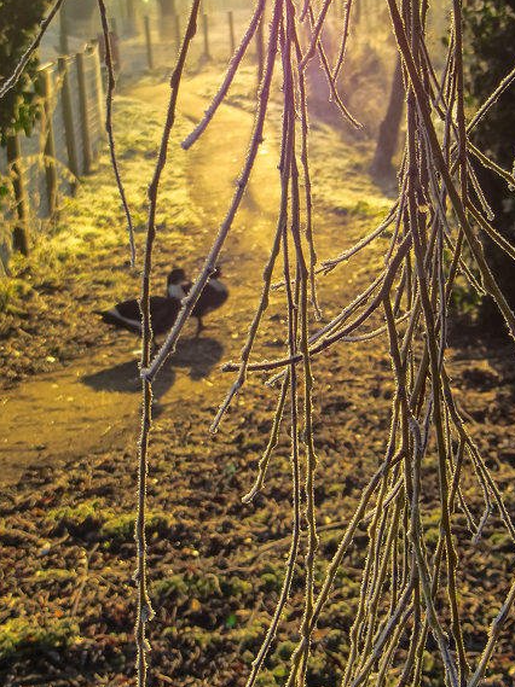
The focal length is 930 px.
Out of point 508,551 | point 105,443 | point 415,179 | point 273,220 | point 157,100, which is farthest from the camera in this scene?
point 157,100

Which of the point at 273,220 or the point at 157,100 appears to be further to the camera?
the point at 157,100

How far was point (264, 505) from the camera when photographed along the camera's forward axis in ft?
14.9

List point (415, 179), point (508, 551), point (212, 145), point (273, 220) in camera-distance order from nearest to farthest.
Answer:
point (415, 179) → point (508, 551) → point (273, 220) → point (212, 145)

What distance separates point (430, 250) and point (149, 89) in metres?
21.9

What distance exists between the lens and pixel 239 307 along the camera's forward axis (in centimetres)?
734

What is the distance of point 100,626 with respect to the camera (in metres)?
3.58

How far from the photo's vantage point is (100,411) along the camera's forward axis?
216 inches

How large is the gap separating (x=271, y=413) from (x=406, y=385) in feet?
15.3

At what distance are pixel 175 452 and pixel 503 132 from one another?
302 cm

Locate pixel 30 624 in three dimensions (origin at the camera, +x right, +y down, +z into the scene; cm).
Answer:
(-86, 107, 355)

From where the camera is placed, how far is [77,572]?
3.91 meters

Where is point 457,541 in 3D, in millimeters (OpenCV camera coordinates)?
(900, 892, 4203)

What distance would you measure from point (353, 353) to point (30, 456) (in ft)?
8.28

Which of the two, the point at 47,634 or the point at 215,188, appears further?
the point at 215,188

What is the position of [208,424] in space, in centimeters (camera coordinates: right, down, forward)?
(-28, 46, 536)

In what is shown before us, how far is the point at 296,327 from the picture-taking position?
0.87 meters

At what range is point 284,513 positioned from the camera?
4442mm

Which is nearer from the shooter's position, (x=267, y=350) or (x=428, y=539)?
(x=428, y=539)

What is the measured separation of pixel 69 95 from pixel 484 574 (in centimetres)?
883

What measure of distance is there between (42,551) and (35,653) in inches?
26.6

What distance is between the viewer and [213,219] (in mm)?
9870

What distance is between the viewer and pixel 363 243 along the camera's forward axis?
1.05 meters
